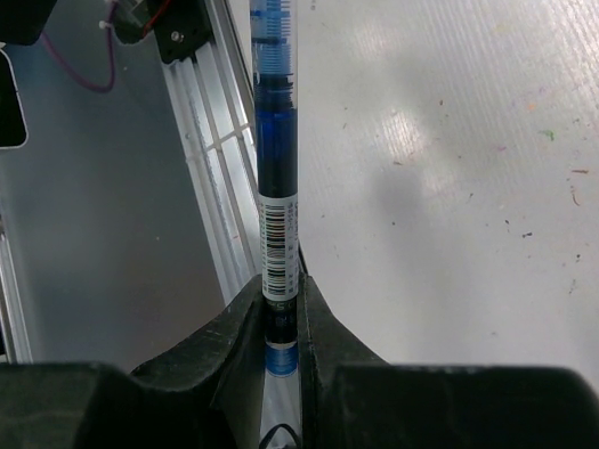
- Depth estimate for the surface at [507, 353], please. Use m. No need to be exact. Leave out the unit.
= 0.32
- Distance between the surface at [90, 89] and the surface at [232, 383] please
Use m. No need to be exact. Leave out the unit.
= 0.60
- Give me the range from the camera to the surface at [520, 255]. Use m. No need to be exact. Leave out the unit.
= 0.31
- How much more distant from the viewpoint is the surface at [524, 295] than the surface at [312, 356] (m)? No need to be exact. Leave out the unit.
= 0.23
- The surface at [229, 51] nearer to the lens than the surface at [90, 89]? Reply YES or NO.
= YES
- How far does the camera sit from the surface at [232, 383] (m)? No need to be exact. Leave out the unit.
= 0.07
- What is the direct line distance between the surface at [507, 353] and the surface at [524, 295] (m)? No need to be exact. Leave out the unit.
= 0.04
